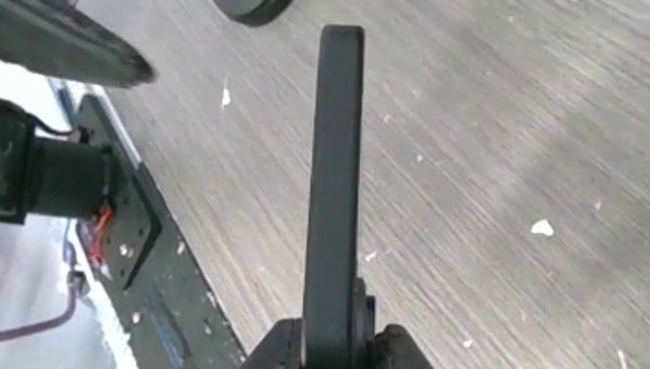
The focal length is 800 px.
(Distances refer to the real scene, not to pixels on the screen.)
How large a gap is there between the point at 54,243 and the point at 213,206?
29.3 centimetres

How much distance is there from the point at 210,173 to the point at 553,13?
28.2 centimetres

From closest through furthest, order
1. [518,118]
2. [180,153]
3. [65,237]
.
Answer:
[518,118], [180,153], [65,237]

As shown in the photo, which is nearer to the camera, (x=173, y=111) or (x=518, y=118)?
(x=518, y=118)

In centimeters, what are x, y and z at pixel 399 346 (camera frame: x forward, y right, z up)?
(12.5, 1.2, -2.6)

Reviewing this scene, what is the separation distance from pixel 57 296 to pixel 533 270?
53.1cm

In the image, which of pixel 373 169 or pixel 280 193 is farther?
pixel 280 193

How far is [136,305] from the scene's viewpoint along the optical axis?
0.605 meters

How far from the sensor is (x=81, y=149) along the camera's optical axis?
64.4cm

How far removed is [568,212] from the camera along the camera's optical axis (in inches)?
12.62

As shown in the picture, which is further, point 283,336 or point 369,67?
point 369,67

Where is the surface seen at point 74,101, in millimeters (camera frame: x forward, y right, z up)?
(775, -239, 78)

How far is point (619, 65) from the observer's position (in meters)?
0.313

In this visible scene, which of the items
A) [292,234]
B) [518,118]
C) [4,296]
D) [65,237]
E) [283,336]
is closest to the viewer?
[283,336]

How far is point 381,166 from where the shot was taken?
41.5cm

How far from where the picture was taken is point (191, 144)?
58.0 centimetres

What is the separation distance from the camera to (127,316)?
2.025 ft

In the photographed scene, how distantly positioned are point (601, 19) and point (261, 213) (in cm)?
24.5

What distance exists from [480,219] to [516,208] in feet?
0.066

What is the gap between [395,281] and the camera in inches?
15.49

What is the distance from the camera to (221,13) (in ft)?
1.879

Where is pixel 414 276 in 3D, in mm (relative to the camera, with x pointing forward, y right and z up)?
(385, 44, -45)

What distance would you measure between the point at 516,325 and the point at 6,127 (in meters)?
0.415
